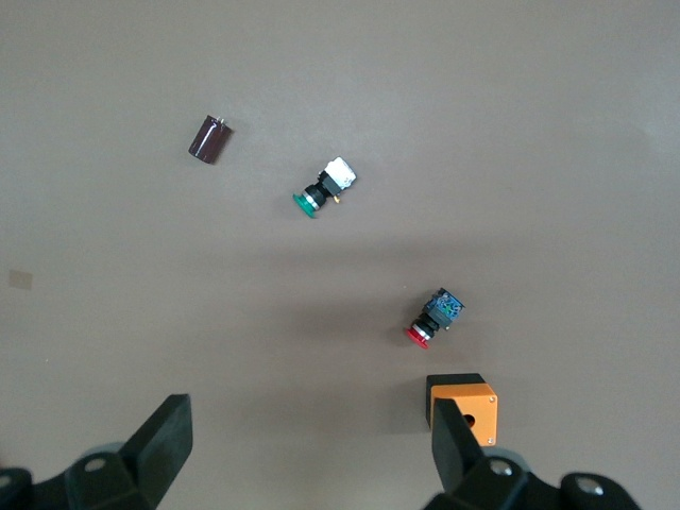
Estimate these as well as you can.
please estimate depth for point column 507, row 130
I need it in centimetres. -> I'd estimate 51.8 centimetres.
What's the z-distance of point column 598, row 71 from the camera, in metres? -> Close to 0.508 metres.
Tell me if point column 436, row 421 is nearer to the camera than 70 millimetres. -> No
